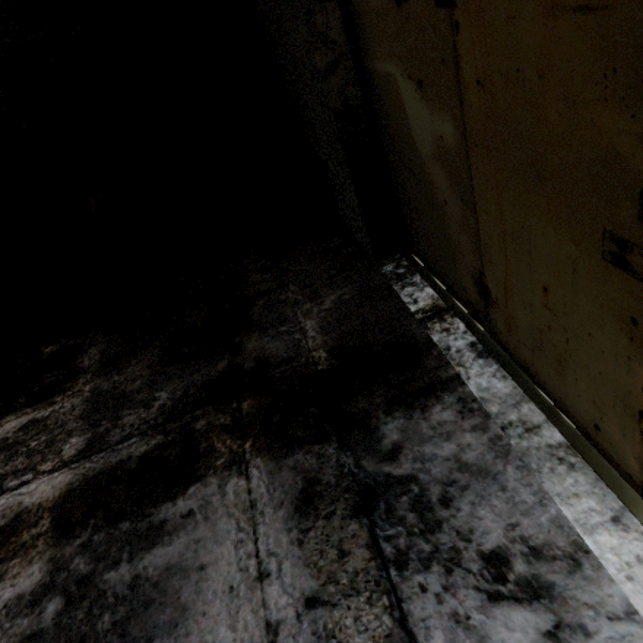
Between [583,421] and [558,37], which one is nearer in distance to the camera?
[558,37]

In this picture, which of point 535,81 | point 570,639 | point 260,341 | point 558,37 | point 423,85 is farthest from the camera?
point 260,341

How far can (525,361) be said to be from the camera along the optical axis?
8.41 feet

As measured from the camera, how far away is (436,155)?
263 centimetres

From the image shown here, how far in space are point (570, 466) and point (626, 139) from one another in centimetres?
150

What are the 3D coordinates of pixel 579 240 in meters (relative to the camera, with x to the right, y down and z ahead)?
(0.92, -0.28, 1.67)

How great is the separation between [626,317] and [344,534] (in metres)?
1.56

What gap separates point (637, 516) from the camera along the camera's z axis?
1.89 meters

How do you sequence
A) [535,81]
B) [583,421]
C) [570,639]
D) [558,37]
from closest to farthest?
[558,37]
[535,81]
[570,639]
[583,421]

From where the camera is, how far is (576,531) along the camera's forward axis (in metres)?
1.95

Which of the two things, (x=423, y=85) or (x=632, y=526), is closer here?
(x=632, y=526)

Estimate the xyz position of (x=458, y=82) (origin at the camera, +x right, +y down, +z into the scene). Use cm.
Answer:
(60, -104, 207)

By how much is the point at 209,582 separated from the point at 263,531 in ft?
1.14

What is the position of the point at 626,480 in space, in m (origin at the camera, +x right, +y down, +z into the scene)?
(1.32, 0.69, 2.01)

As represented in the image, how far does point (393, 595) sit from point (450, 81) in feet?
7.46

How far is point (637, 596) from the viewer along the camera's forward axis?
171cm

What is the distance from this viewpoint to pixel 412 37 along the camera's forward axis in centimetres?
233

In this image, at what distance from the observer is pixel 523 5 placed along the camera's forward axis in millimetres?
1477

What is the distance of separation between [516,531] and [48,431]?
348cm

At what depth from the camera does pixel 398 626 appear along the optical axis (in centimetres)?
188

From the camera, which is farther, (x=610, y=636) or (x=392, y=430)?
(x=392, y=430)

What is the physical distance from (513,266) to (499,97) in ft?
2.55

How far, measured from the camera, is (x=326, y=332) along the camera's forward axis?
3567 mm
